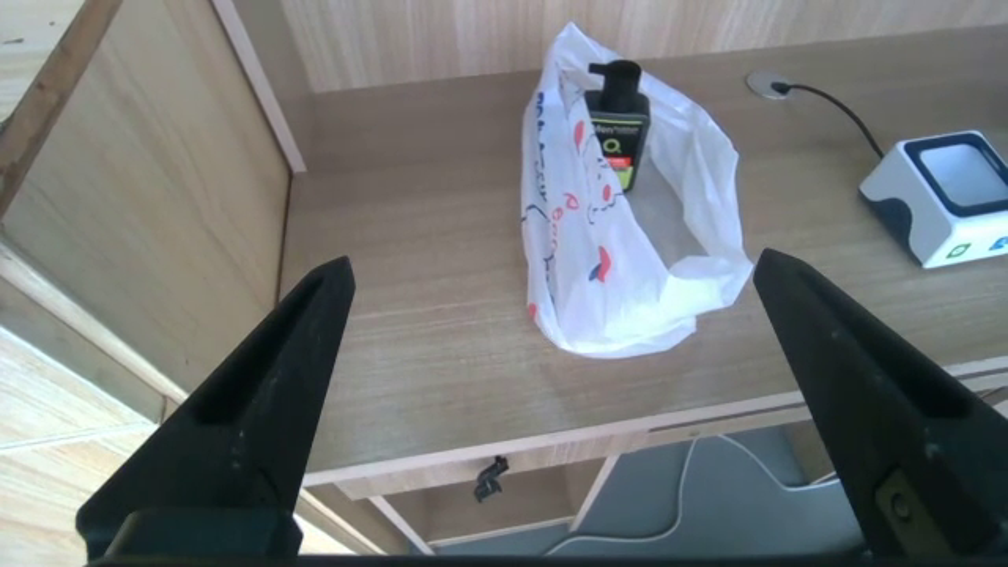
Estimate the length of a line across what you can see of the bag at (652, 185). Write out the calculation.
Physical size ≈ 19.9 cm
Opposite edges: (522, 196), (732, 179)
Size in pixels = √((732 − 522)² + (196 − 179)²) = 211 px
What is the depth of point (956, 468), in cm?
7.0
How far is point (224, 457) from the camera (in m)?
0.073
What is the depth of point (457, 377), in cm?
41.8
